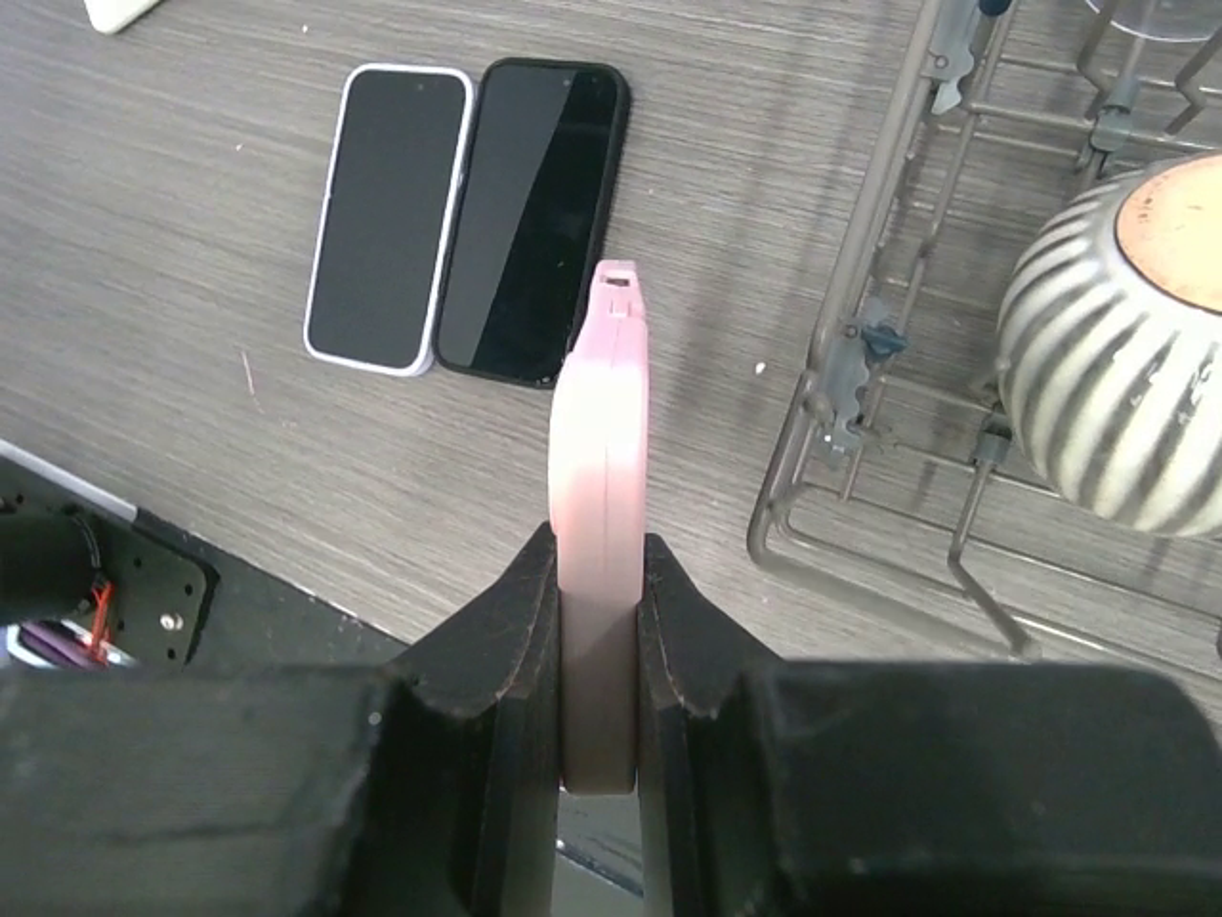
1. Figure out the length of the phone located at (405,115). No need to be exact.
0.15 metres
